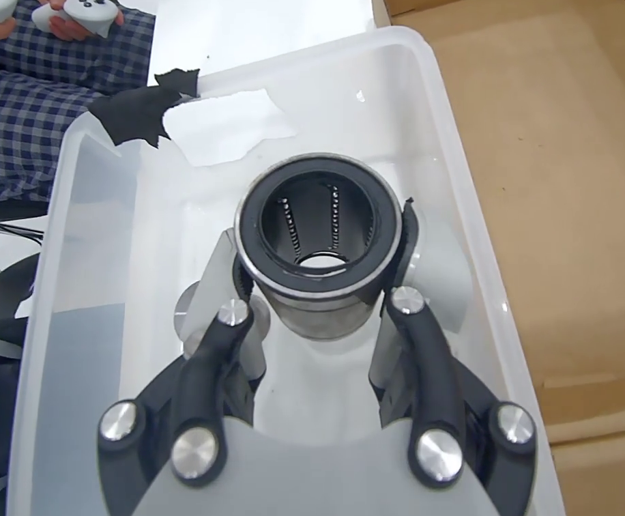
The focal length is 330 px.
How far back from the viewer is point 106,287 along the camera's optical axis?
205 millimetres

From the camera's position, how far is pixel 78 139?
17.5 centimetres

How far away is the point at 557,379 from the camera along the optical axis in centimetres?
17.1

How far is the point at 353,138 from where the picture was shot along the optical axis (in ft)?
0.68

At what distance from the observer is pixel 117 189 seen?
21.5 centimetres

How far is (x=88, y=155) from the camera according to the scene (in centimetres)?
18.0

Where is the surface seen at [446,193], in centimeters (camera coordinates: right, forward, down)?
(5.5, 13.0, -2.7)

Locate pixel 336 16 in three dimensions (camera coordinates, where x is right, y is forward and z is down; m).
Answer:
(0.020, 0.283, -0.229)

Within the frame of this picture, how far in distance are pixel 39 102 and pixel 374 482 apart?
22.37 inches

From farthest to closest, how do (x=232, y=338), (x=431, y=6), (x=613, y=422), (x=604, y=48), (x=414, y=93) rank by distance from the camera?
(x=431, y=6) > (x=604, y=48) > (x=414, y=93) > (x=613, y=422) > (x=232, y=338)

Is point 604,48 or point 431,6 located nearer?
point 604,48

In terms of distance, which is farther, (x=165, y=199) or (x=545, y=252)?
(x=165, y=199)

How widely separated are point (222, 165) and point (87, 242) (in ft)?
0.30

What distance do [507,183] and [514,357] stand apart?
0.15 meters

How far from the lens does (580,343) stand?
0.17 m

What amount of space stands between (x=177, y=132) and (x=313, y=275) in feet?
0.47

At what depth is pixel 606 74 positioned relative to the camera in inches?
7.95

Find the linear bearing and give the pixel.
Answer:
(318, 245)
